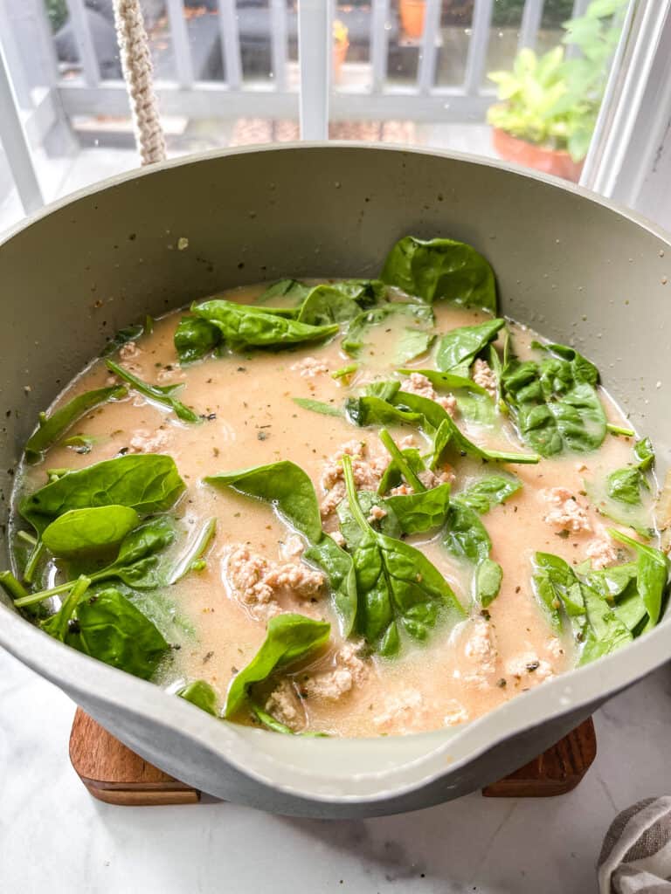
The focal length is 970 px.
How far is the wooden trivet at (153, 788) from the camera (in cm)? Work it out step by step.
Edges: (69, 755), (592, 764)
Real size ≈ 17.5 cm
Apparent size = √((592 - 69)² + (764 - 755)²) = 523 px
Depth = focal length × real size / apparent size = 970 × 17.5 / 523 = 32.5 cm
